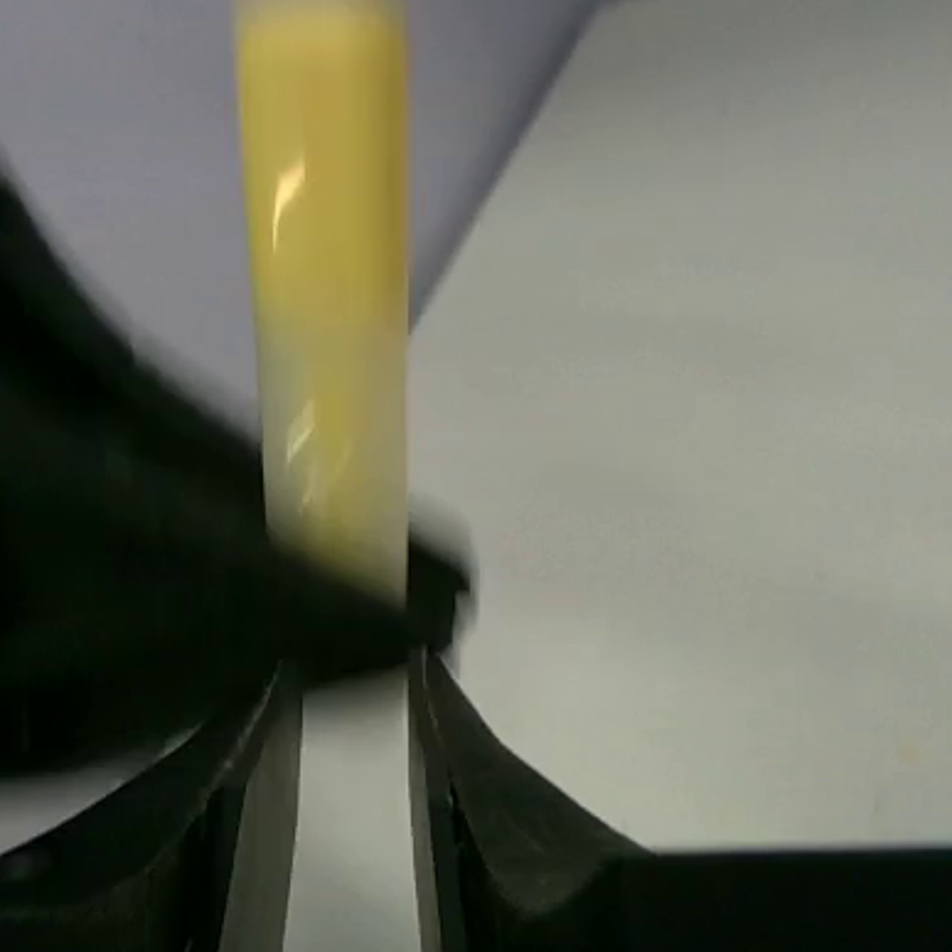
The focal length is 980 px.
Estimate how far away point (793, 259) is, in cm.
48.5
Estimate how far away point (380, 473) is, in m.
0.152
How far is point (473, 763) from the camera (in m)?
0.101
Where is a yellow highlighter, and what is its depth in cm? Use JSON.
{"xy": [323, 40], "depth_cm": 12.8}
